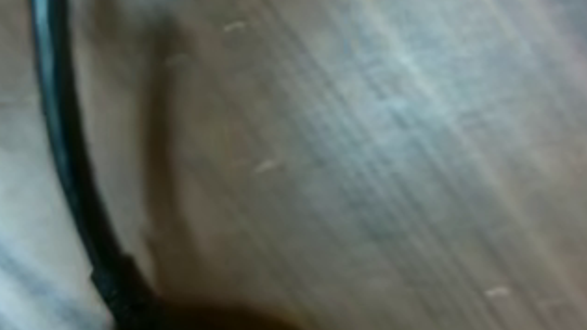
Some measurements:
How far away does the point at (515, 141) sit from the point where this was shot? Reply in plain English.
Maybe 3.9 in.

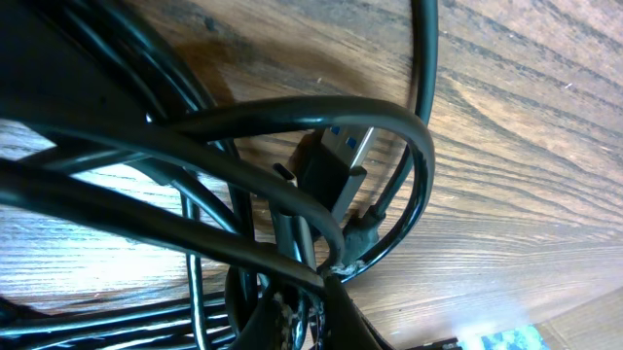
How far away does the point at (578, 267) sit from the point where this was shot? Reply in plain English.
Maybe 13.5 in.

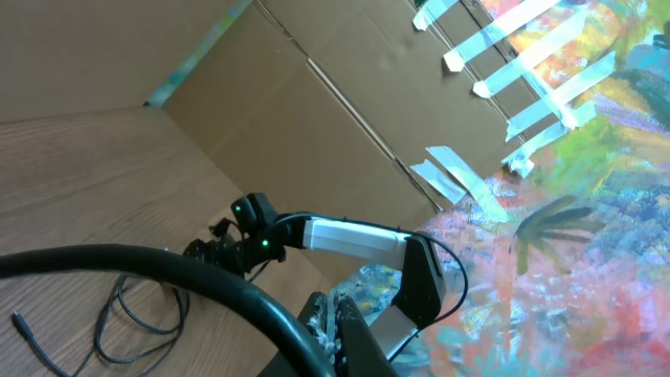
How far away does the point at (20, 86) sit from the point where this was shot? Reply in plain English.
Maybe 22.9 in.

